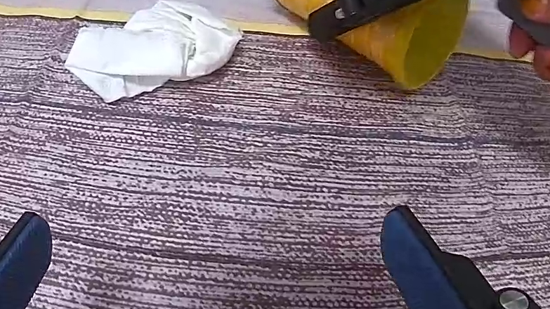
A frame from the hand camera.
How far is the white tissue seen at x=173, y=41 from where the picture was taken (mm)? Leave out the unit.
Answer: 234
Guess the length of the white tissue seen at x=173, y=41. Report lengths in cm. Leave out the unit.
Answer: 9.6
